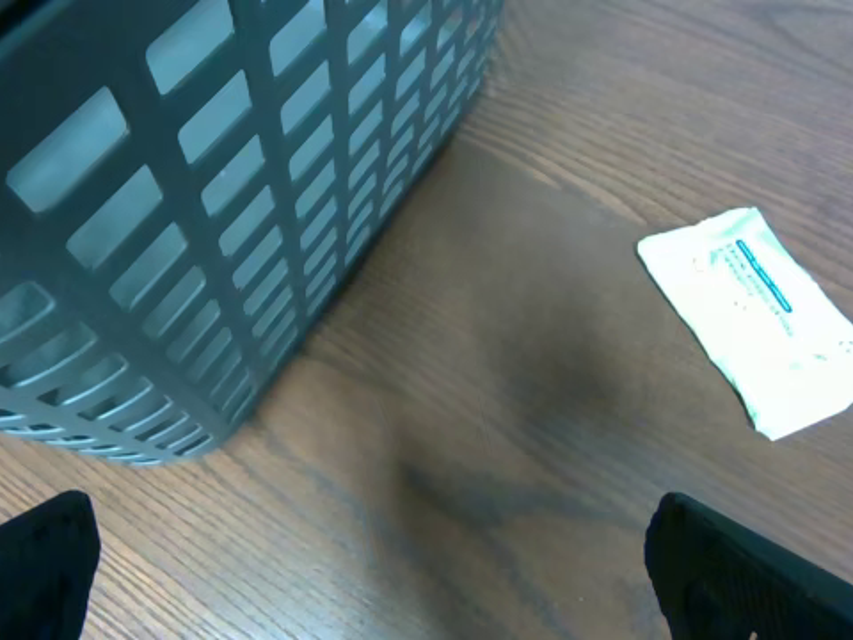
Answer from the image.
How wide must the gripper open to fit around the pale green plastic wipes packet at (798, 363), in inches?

2.9 inches wide.

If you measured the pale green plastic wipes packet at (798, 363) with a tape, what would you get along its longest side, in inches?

Somewhere around 5.1 inches.

